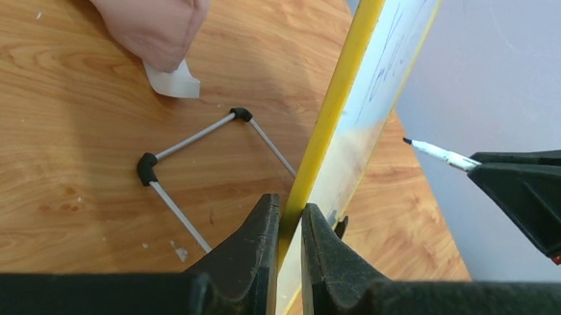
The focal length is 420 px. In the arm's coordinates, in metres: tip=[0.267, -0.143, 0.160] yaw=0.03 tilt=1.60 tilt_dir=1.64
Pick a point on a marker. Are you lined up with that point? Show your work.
Marker: pixel (459, 161)
Where the gripper would land if lowered straight down: (290, 208)
Error right in the image ≈ 0.155 m
Error up in the image ≈ 0.115 m
Image right, in the arm's axes = (cos(yaw), sin(yaw)) = (cos(0.03), sin(0.03)) = (1.000, 0.030)
Image up, in the arm's axes = (-sin(yaw), cos(yaw)) = (-0.030, 1.000)
Move = error right × image right + error up × image up = 0.155 × (1.000, 0.030) + 0.115 × (-0.030, 1.000) = (0.152, 0.120) m
Goal = tip + move = (0.267, -0.143) + (0.152, 0.120) = (0.419, -0.023) m
Length of the move = √(0.152² + 0.120²) = 0.194 m
Lined up (within 0.02 m)? 0.194 ≥ 0.02, so no
